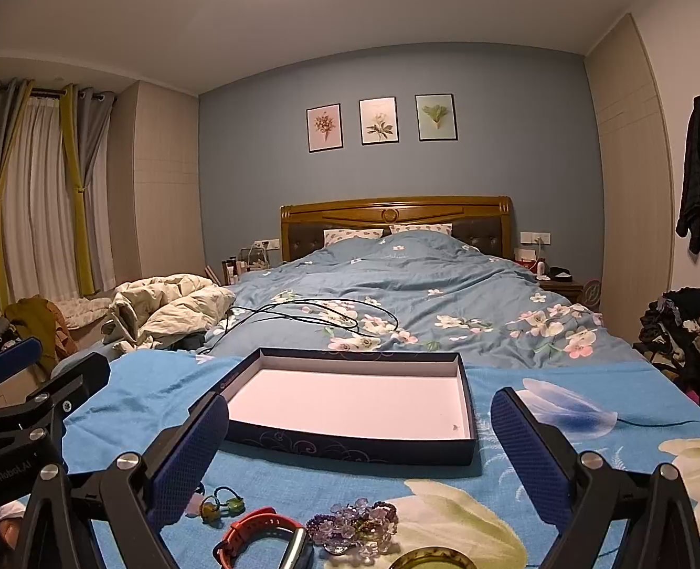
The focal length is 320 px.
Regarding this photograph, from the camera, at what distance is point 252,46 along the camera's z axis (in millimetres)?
1987

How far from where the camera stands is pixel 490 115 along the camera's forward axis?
6.816ft

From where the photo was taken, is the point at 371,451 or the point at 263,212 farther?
the point at 263,212

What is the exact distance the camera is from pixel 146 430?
0.302 m

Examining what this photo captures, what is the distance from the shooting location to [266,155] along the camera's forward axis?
8.611 ft

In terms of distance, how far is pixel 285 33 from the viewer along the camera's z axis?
1.876 m

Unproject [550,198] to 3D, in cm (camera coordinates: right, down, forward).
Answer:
(154.1, -69.4, 208.3)

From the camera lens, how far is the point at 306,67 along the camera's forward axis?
7.760ft

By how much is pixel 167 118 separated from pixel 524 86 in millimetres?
3056

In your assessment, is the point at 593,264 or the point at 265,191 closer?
the point at 593,264

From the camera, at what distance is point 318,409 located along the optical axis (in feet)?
1.185

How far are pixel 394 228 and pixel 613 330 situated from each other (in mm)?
1898

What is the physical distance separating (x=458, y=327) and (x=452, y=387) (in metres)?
0.544

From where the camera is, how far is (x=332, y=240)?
2.412m

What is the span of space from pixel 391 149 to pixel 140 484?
257.1 cm

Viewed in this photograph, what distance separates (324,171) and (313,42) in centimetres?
114.4

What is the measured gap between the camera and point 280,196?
2672 mm

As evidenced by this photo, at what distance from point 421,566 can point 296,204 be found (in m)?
2.687

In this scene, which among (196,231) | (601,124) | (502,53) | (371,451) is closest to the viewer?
(371,451)

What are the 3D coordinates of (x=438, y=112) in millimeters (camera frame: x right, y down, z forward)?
(677, -1345, 2184)

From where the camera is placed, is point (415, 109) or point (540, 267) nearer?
point (540, 267)

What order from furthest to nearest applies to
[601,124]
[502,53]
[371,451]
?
[502,53] → [601,124] → [371,451]

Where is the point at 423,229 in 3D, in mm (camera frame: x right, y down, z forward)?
(508, -390, 2192)
